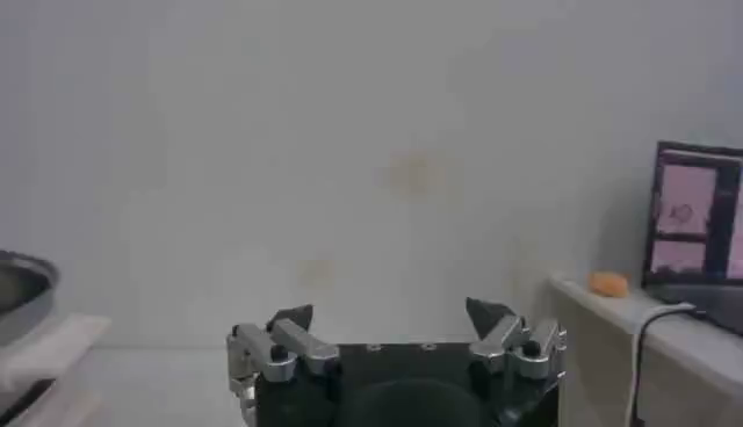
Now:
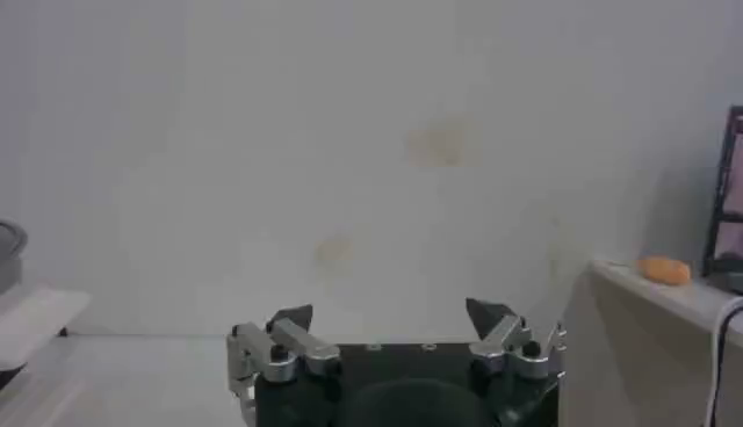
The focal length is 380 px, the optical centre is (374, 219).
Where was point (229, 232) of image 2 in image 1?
[223, 256]
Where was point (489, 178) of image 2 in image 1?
[453, 204]
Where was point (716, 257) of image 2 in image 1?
[653, 271]
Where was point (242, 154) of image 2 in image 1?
[234, 188]
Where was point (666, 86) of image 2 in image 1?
[607, 122]
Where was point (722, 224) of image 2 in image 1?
[657, 242]
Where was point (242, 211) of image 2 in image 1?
[235, 237]
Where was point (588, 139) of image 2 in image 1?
[540, 169]
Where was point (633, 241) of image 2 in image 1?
[585, 258]
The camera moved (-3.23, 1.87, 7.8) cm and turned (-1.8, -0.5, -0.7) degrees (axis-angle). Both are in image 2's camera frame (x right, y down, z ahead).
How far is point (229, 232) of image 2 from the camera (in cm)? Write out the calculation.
Same point in image 1: (223, 256)
Lens distortion: small
Without the rotation = (223, 256) rotated by (1.8, 0.5, 0.7) degrees = (227, 242)
Disparity in y = 242 - 232 = 10 px
Pixels from centre = 242 - 219 = 23 px
Depth = (focal length · move down - pixels from centre · move ahead) / disparity = (380 · 1.87 - 23 · 7.8) / 10 = (710.6 - 179.4) / 10 = 531.2 / 10 = 53.1 cm
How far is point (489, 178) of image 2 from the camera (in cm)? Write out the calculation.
Same point in image 1: (453, 204)
Lens distortion: small
Without the rotation = (453, 204) rotated by (1.8, 0.5, 0.7) degrees = (457, 193)
Disparity in x = 457 - 489 = -32 px
Pixels from centre = 457 - 374 = 83 px
Depth = (focal length · move right - pixels from centre · move ahead) / disparity = (380 · (-3.23) - 83 · 7.8) / (-32) = (-1227.4 - 647.4) / (-32) = -1874.8 / (-32) = 58.6 cm
